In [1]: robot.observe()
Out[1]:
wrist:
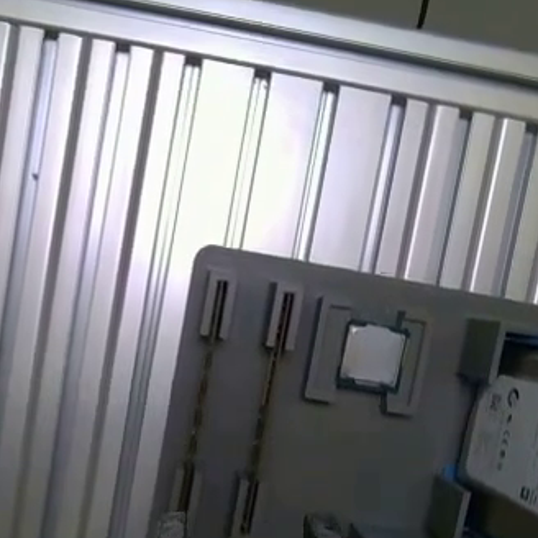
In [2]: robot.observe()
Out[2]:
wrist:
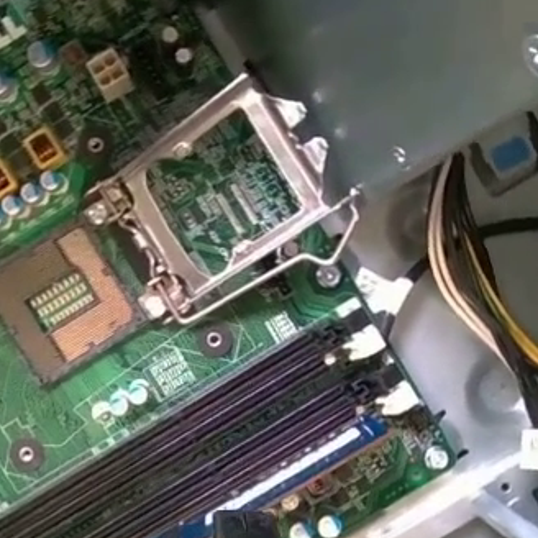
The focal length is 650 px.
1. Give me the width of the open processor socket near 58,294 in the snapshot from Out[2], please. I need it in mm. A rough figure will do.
39
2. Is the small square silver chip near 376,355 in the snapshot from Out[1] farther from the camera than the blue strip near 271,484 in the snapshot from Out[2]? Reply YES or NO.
YES
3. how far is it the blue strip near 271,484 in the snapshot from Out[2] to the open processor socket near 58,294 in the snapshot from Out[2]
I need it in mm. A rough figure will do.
93
